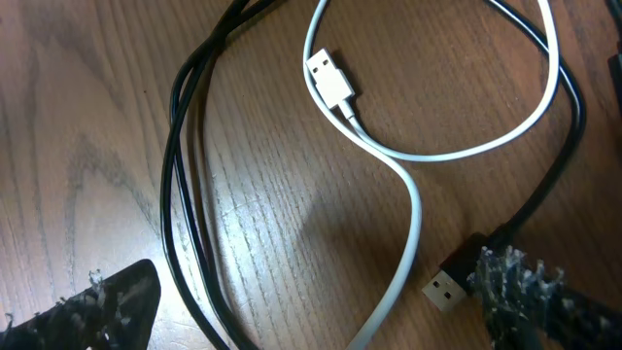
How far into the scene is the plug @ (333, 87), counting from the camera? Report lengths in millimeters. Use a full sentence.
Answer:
The range from the camera to the plug @ (333, 87) is 146 mm.
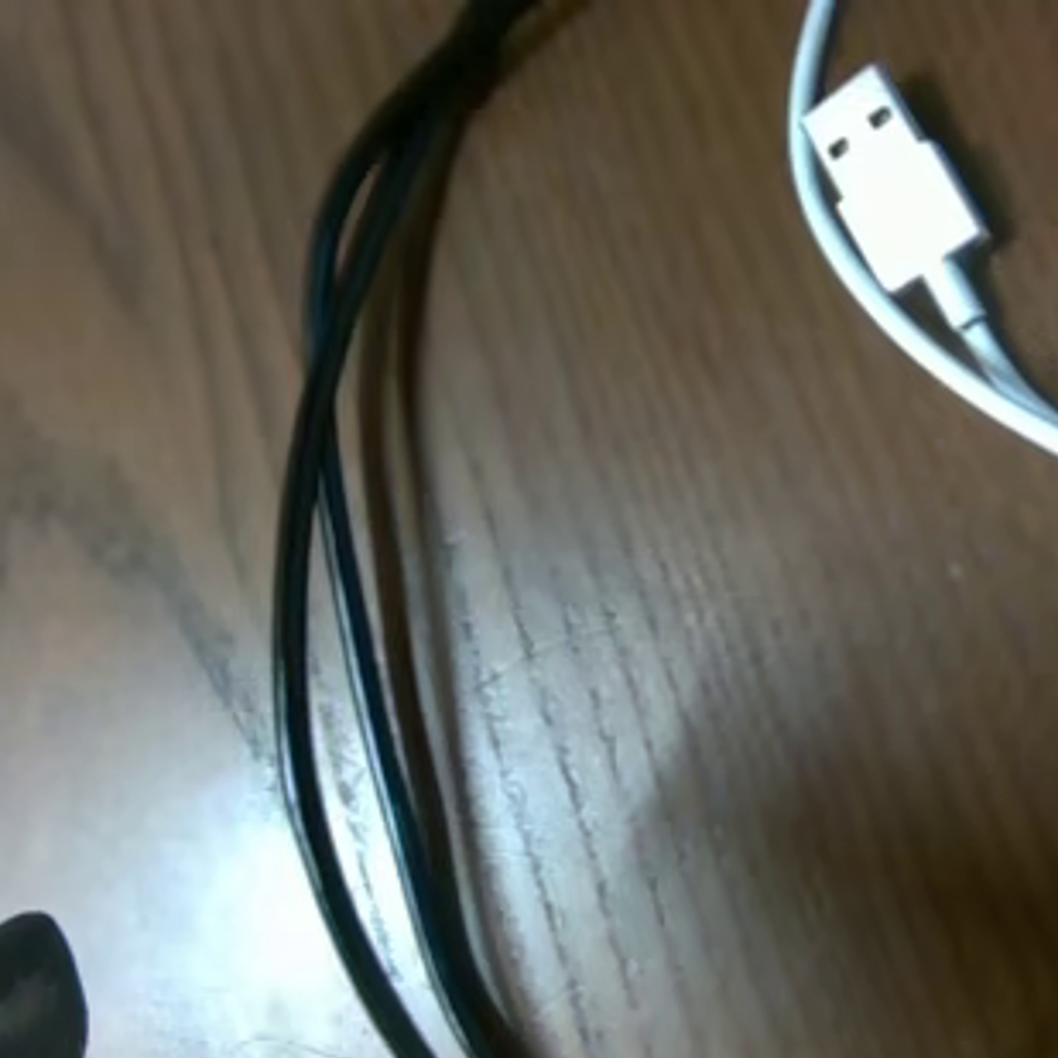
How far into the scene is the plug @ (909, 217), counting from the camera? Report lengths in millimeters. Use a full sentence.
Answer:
The range from the camera to the plug @ (909, 217) is 137 mm.
